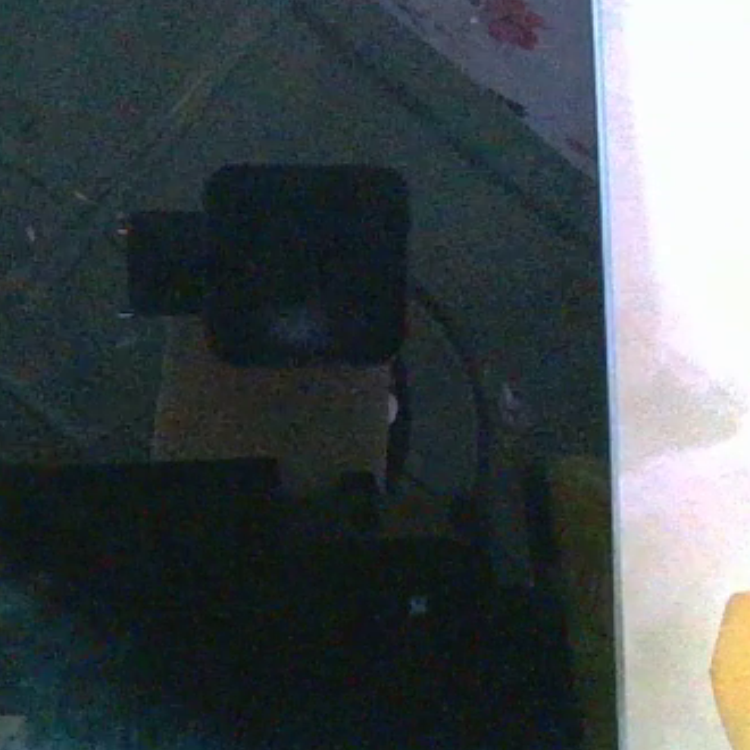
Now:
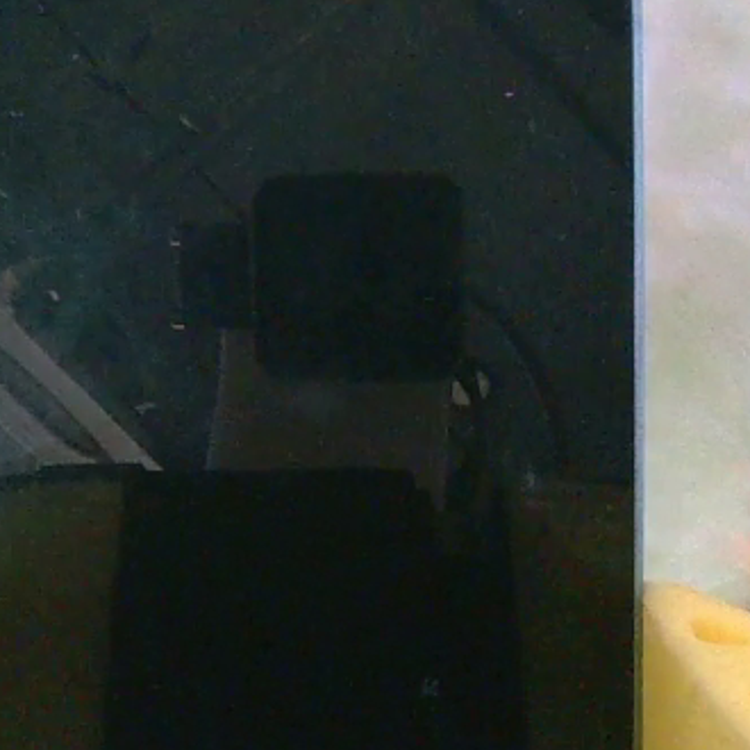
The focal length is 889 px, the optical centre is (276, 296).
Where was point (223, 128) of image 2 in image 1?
moved
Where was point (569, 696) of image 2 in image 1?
moved
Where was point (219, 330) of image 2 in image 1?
moved
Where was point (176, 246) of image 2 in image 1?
moved
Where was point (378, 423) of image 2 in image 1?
moved
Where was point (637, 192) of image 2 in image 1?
moved
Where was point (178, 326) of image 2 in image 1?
moved
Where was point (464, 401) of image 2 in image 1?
moved
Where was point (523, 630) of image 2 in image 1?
moved
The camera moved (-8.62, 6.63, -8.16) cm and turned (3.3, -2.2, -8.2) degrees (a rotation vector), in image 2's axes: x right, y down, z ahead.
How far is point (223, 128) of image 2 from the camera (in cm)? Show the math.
Same point in image 1: it moved, so can't triangulate
Depth ~ 8.7 cm
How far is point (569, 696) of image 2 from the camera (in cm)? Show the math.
Same point in image 1: it moved, so can't triangulate
Depth ~ 8.4 cm
